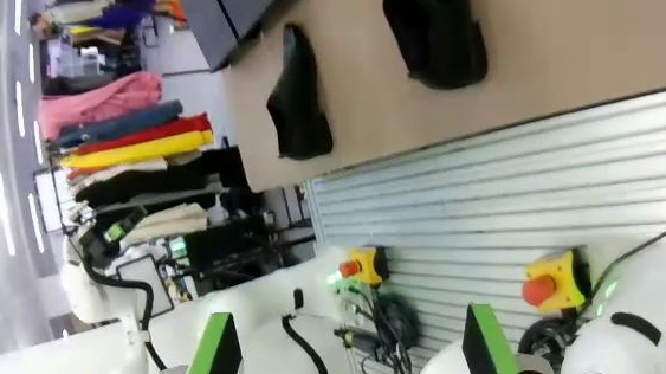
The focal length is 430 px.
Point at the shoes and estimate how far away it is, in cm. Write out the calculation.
Pixel: (298, 100)
Edge pixels: (269, 97), (317, 87)
Apparent span = sqrt((317 - 269)^2 + (97 - 87)^2) = 49 px
Physical span: about 9.0 cm
Distance from the camera = focal length * physical span / apparent span = 430 * 9.0 / 49 = 79.0 cm
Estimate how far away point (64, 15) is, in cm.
372.5
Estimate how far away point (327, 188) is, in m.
1.139
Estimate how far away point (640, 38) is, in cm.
32.9
